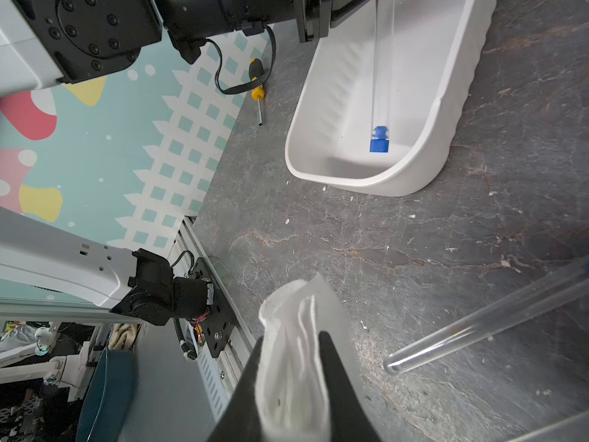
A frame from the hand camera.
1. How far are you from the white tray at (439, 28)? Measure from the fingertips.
32 cm
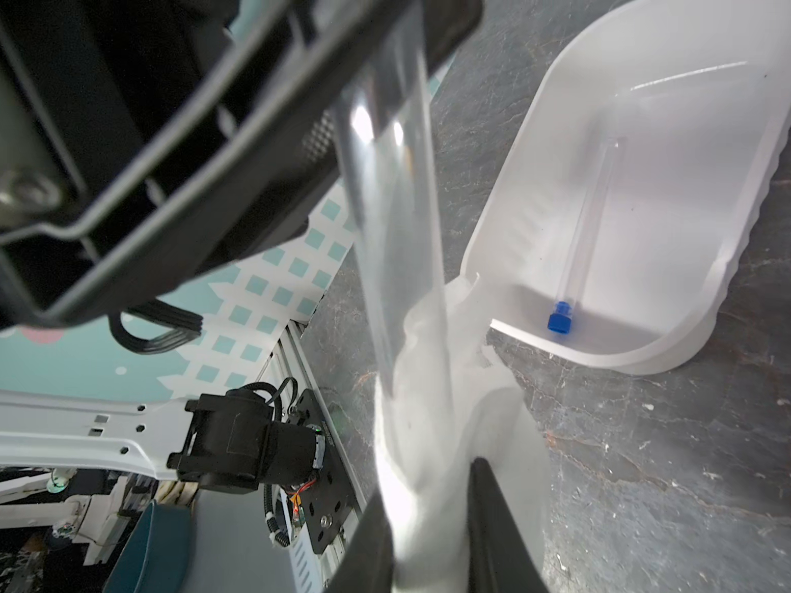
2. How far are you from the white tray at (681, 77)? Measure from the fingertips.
33 cm
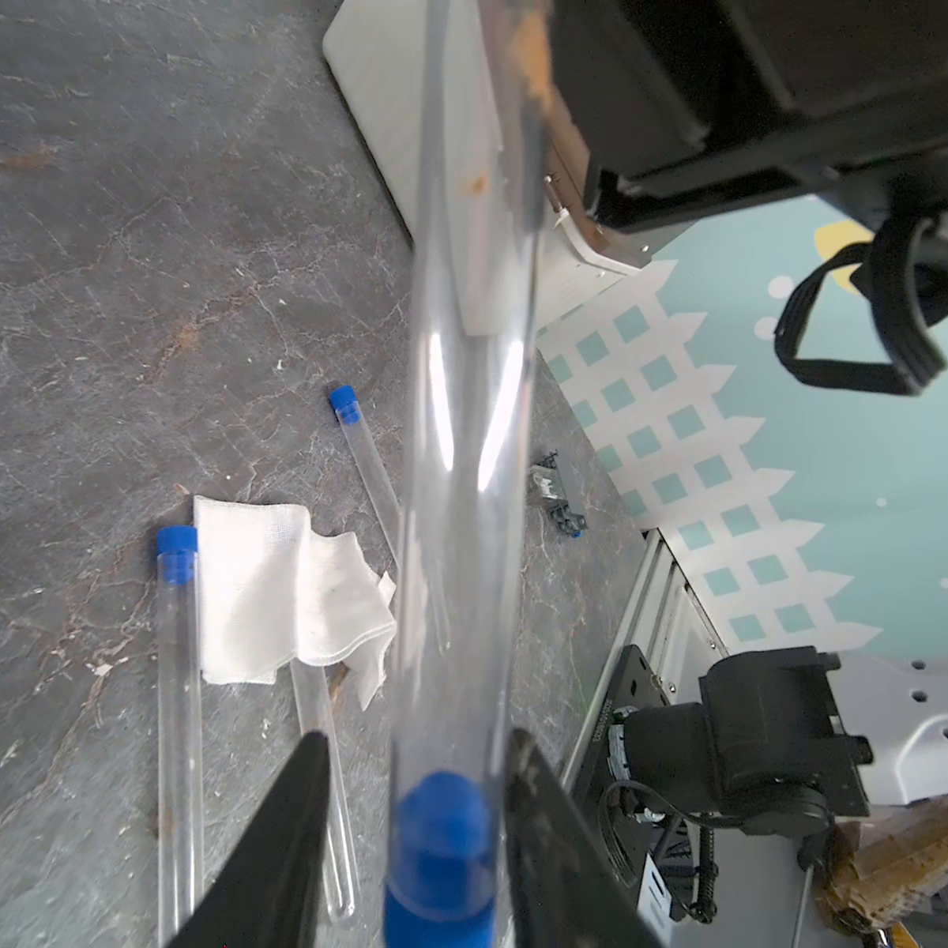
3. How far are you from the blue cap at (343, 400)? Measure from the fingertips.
25 cm
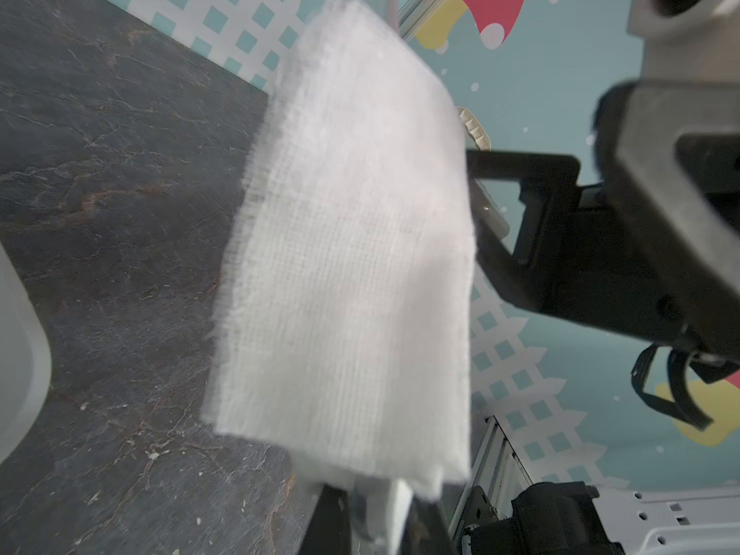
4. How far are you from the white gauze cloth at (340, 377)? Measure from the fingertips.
4 cm
